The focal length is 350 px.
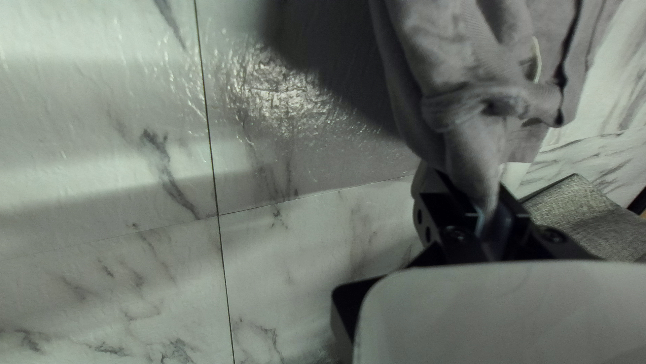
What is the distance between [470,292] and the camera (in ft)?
0.24

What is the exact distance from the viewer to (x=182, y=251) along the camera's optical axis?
241mm

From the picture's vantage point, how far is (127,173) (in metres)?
0.19

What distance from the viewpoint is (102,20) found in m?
0.14

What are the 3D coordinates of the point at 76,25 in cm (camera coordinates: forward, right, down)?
(14.2, -9.5, -6.4)

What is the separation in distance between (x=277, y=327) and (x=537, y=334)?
0.32 metres

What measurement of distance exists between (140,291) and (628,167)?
1.872 feet

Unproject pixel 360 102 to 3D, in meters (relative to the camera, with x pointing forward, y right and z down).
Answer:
(0.222, 0.030, -0.051)

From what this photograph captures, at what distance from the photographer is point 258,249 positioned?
10.66 inches

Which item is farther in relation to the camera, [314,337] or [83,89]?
[314,337]

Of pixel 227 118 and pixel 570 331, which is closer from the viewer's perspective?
pixel 570 331

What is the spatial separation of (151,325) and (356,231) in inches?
7.08

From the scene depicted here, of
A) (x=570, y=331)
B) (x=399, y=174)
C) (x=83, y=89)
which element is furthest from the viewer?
(x=399, y=174)

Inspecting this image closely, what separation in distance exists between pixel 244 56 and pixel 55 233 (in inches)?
5.60

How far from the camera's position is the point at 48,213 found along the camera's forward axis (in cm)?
18.7

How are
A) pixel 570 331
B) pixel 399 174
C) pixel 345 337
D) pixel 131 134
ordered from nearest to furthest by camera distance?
pixel 570 331 < pixel 345 337 < pixel 131 134 < pixel 399 174

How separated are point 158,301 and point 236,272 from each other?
60 millimetres

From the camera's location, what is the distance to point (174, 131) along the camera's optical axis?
0.611 ft

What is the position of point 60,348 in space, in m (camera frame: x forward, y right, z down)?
(0.253, -0.180, 0.117)

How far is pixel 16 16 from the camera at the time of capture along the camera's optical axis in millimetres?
134

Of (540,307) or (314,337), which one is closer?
(540,307)

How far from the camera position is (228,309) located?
30.3 cm

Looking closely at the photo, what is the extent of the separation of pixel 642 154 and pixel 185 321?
1.841 feet
